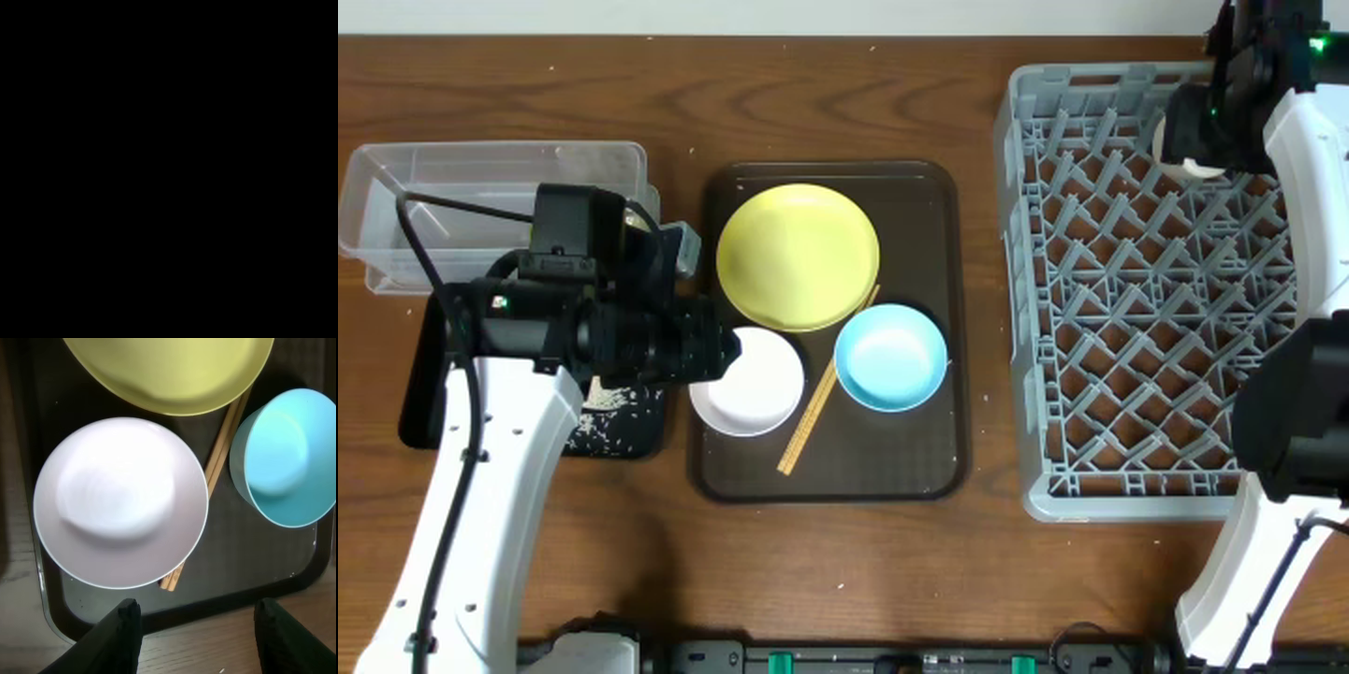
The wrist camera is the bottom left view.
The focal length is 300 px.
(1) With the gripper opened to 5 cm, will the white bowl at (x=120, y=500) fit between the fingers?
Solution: no
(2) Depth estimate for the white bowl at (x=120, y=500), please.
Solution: About 0.249 m.
